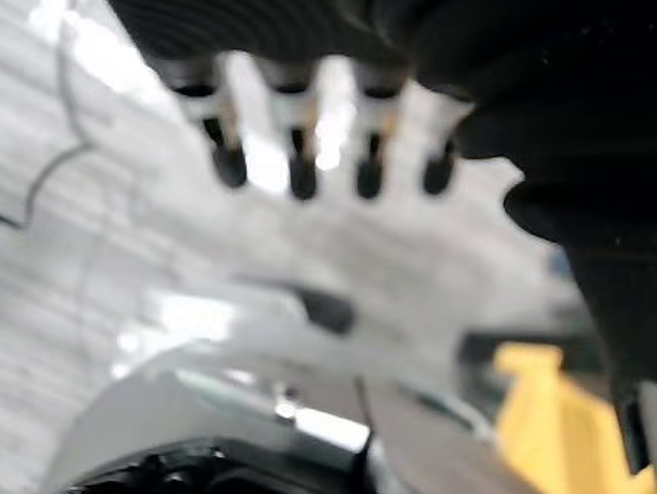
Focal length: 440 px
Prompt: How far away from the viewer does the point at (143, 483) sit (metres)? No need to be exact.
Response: 0.11 metres

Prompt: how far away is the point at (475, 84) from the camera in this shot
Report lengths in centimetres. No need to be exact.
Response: 7 centimetres

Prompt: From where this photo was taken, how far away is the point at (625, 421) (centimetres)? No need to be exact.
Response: 8 centimetres

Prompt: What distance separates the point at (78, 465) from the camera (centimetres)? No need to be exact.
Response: 14 centimetres

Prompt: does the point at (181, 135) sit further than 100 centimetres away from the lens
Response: No

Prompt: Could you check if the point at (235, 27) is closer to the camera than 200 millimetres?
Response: Yes

